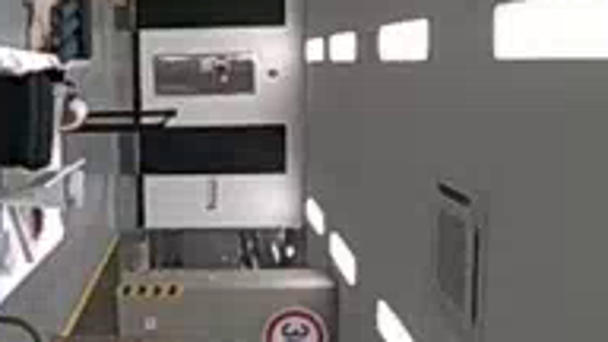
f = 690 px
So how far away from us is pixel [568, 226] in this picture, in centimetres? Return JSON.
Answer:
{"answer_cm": 315.8}
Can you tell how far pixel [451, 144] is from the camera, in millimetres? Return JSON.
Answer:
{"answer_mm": 4398}
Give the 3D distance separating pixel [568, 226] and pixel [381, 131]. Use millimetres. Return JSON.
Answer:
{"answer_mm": 2812}
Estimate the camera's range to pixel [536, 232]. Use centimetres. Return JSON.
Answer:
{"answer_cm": 342.1}
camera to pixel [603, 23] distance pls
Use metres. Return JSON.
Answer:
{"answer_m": 2.828}
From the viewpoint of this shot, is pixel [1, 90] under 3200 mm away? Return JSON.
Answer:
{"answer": true}
